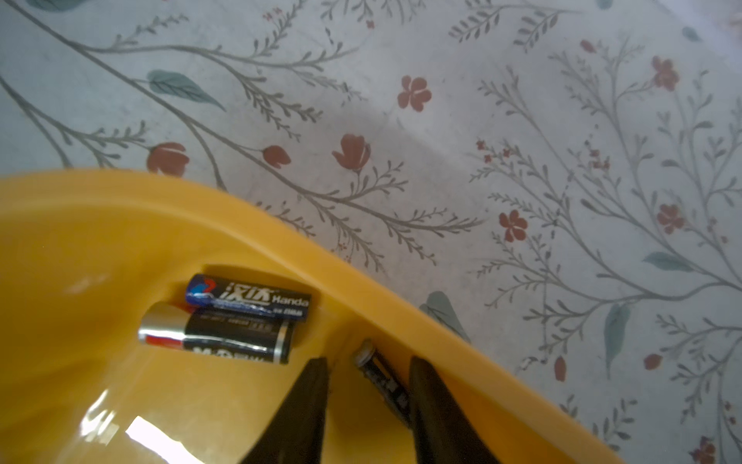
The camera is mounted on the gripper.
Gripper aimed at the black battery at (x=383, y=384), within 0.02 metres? yes
